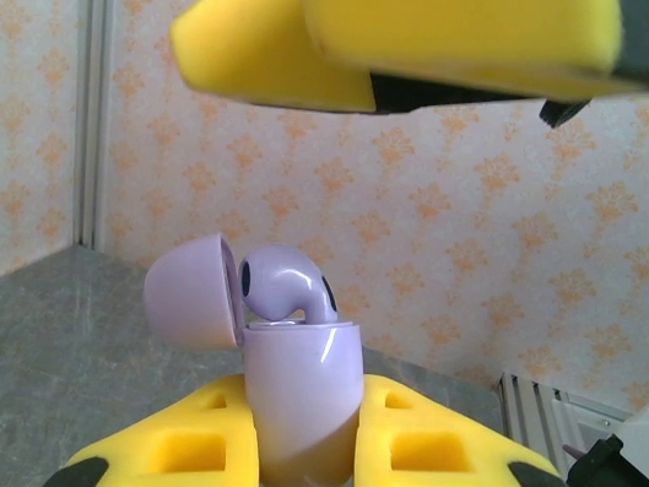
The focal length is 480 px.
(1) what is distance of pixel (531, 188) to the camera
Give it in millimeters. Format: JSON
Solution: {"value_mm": 639}
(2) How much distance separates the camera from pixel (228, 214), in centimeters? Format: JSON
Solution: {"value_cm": 76.4}
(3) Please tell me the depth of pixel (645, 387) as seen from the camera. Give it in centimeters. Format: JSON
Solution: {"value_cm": 68.3}
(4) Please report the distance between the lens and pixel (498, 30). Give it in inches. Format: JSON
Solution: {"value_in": 2.4}
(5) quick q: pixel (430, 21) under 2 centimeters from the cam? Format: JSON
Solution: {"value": false}
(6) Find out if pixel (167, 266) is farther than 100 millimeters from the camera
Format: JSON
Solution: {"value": false}
